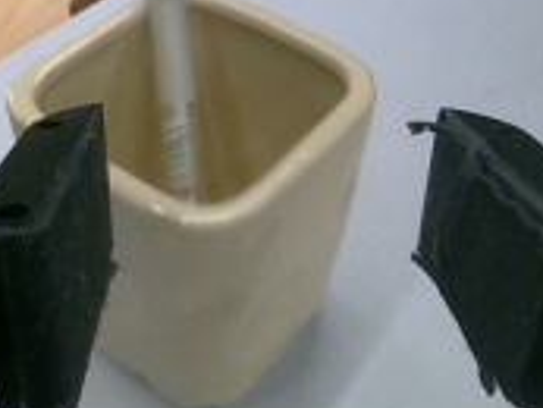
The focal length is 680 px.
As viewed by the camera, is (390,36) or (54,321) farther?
(390,36)

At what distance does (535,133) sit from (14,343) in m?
0.313

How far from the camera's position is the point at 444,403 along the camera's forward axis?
0.245 metres

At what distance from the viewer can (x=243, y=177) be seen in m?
0.246

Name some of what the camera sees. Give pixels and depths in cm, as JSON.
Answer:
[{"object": "cup", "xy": [249, 287], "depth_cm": 18.0}]

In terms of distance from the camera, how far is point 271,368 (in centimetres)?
24.9

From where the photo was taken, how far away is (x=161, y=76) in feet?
0.693

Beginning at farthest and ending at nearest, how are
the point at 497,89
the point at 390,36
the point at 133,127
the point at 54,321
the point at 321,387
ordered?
the point at 390,36, the point at 497,89, the point at 321,387, the point at 133,127, the point at 54,321

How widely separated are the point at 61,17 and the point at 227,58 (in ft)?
0.808

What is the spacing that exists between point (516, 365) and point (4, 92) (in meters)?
0.309

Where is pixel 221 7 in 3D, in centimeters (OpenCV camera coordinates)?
(-1.6, -6.0, 20.9)

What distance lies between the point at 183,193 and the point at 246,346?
5.4cm

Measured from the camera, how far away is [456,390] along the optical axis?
0.249 meters

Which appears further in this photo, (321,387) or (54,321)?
(321,387)

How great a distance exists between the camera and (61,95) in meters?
0.192

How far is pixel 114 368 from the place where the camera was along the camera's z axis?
243 mm

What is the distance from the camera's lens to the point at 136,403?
0.770ft

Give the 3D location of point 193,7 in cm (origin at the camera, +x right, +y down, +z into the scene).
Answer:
(-2.5, -6.1, 21.2)
